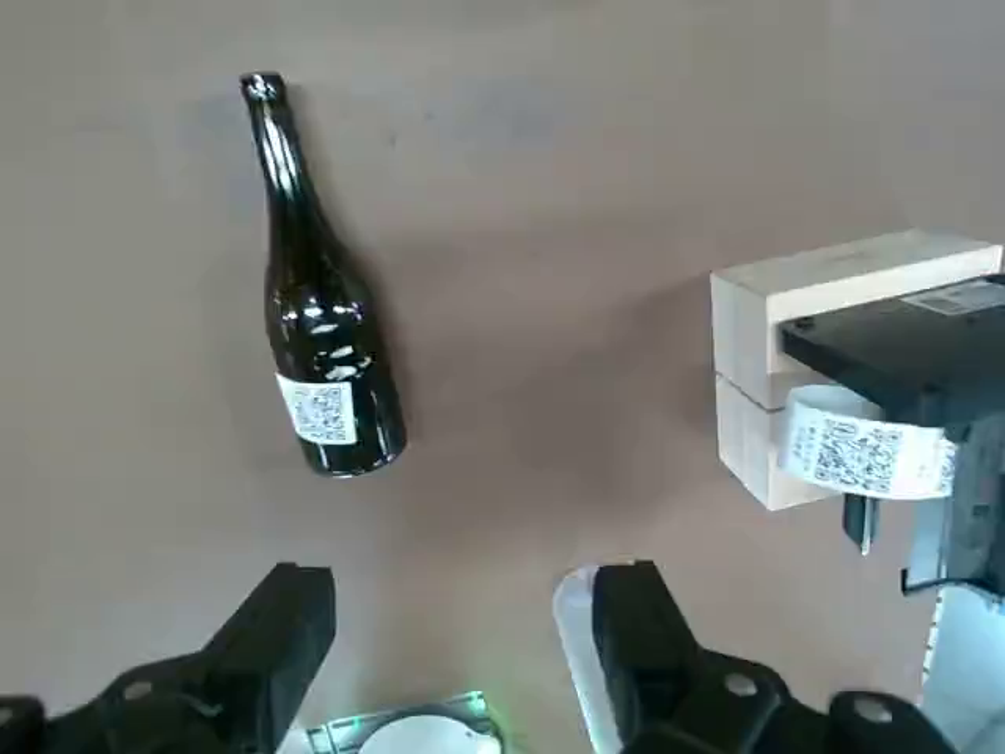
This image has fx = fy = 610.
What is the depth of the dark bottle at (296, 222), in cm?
43.2
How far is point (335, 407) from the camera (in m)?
0.452
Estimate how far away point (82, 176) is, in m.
0.445
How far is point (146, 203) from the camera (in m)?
0.458
